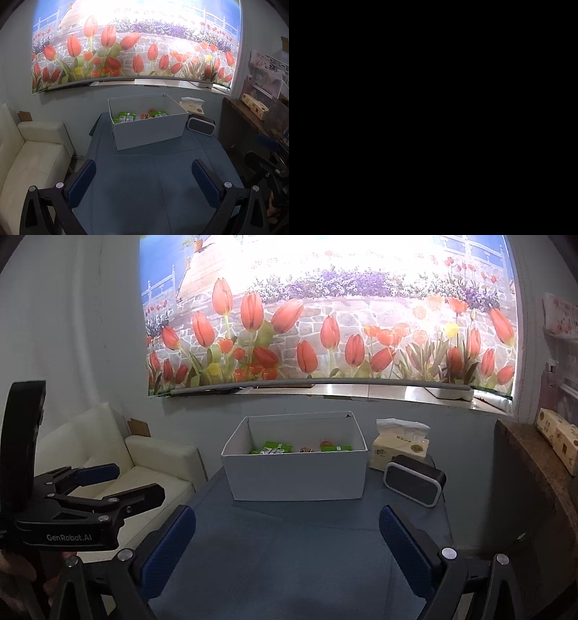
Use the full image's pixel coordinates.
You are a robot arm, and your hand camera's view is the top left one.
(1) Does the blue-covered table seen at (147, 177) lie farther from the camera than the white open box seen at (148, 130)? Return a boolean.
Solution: false
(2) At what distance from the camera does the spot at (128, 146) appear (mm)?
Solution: about 412 mm
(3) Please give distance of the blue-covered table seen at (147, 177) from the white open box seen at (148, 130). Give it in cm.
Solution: about 15.9 cm
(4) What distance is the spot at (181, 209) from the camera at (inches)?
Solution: about 9.0 in
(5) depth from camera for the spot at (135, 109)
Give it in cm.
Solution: about 57.5 cm
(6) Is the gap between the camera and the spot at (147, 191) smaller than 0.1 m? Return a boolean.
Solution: false
